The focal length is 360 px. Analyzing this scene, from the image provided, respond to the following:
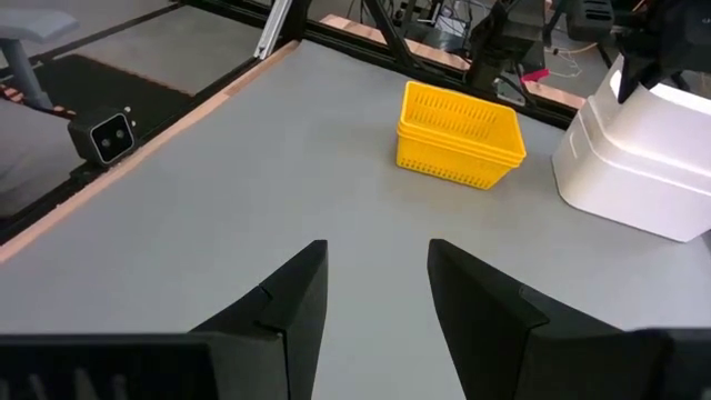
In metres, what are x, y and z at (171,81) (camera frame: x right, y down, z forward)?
(-1.021, -0.649, 2.015)

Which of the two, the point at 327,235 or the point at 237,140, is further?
the point at 237,140

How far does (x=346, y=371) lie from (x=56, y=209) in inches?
11.78

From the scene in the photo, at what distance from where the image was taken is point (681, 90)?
354 mm

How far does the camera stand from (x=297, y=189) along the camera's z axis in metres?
0.409

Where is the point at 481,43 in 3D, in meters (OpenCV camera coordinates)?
(0.208, -0.250, 0.587)

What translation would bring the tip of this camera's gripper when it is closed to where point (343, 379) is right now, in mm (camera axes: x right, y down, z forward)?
(-18, 120, 166)

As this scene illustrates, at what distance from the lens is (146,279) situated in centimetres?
30.2

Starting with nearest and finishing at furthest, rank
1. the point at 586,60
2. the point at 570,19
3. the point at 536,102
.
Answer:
the point at 570,19, the point at 536,102, the point at 586,60

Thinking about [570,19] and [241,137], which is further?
[241,137]

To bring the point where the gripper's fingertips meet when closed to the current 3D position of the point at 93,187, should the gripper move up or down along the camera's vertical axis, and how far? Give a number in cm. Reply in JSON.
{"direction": "up", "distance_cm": 2.9}

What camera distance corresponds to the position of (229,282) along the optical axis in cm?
31.4

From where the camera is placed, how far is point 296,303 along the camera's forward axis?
67 millimetres

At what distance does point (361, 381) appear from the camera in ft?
0.906

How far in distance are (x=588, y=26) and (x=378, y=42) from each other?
1.439ft

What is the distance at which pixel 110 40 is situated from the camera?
2230 mm

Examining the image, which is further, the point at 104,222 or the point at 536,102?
the point at 536,102

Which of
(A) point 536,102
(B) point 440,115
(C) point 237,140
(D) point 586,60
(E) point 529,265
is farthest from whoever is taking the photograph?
(D) point 586,60

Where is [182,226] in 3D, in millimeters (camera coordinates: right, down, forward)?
(-164, 27, 346)

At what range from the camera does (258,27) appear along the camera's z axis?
0.695m

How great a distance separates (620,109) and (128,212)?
1.743 feet

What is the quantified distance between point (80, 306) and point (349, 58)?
0.562 metres

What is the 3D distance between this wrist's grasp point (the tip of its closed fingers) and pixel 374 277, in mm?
243

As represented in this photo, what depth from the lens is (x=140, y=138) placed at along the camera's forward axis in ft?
1.343

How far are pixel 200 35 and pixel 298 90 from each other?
232.5 cm

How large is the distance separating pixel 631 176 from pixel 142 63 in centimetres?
240.8

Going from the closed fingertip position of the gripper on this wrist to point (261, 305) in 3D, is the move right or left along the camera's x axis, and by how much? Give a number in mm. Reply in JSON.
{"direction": "left", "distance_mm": 28}
